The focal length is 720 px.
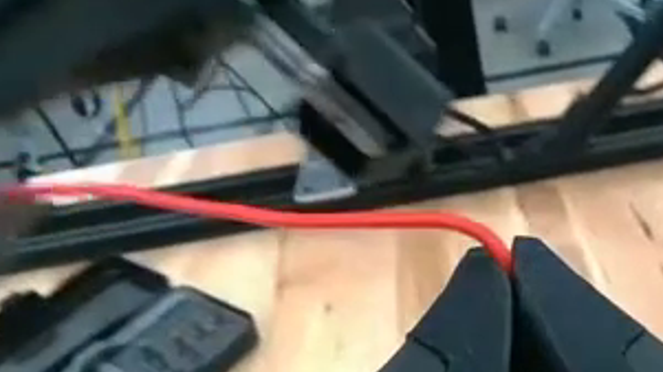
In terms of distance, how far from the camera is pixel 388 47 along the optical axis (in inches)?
7.15

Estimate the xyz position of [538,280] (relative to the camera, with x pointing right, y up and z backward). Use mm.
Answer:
(25, -12, -85)

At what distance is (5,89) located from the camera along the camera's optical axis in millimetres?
172

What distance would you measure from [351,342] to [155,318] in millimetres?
138

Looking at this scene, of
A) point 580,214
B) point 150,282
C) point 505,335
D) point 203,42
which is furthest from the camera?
point 150,282

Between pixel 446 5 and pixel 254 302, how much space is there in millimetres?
542

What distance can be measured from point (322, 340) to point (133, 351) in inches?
4.77

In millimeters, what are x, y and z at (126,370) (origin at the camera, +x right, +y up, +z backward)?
(-125, -115, -478)

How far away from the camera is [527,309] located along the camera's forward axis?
82 mm

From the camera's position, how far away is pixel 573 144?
564 millimetres

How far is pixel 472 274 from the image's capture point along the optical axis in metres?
0.089

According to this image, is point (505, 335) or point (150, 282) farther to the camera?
point (150, 282)

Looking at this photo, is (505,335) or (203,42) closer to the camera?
(505,335)

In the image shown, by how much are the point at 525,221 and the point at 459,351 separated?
0.487m

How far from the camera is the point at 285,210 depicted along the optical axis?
60.9cm

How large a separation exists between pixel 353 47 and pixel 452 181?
413mm

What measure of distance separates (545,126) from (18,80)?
1.665ft

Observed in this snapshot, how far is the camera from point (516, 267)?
0.299 ft

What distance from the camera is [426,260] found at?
1.722ft

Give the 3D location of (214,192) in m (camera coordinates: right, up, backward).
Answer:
(-0.101, -0.005, -0.661)

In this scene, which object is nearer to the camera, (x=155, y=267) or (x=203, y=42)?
(x=203, y=42)

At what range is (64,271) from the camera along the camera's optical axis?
2.070 feet

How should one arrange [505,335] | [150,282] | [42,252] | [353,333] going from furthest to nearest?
[42,252], [150,282], [353,333], [505,335]
